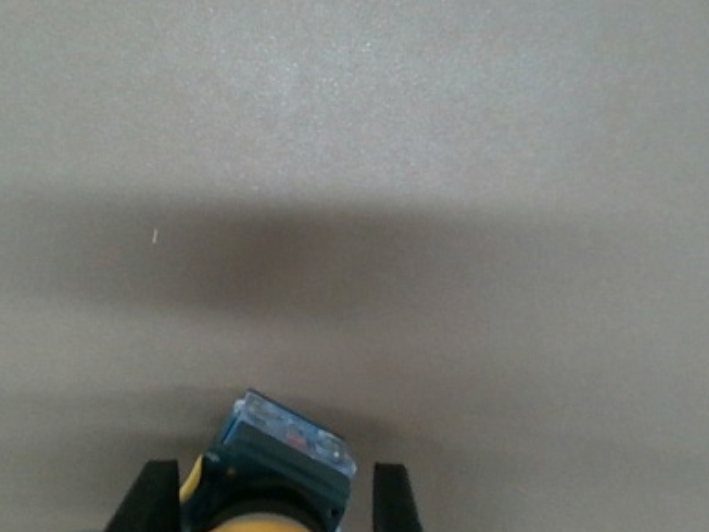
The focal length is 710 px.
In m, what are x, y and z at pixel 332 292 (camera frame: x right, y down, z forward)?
(-0.006, 0.007, 0.201)

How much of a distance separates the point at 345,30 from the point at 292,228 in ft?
0.183

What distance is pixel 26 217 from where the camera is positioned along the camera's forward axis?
0.635 ft

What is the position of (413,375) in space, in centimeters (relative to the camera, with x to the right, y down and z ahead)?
(1.7, 3.1, 20.5)

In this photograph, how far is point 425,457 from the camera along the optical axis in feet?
0.685

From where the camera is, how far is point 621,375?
0.208 meters

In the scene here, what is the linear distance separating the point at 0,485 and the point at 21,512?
0.033 feet

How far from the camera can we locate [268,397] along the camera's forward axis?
0.204 metres

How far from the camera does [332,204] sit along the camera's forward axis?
0.197 meters

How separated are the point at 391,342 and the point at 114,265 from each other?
81mm

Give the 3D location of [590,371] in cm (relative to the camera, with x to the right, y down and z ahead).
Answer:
(6.8, 3.0, 20.7)

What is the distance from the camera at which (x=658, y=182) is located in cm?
20.0

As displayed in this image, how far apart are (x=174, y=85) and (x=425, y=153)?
0.234ft

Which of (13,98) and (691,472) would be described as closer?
(13,98)

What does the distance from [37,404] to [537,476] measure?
147 mm

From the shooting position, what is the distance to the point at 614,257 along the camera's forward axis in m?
0.203

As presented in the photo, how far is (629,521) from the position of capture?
0.703ft

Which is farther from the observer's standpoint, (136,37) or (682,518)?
(682,518)

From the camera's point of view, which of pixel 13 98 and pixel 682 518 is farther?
pixel 682 518

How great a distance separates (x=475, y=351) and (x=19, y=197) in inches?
5.33

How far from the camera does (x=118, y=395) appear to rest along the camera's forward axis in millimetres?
202
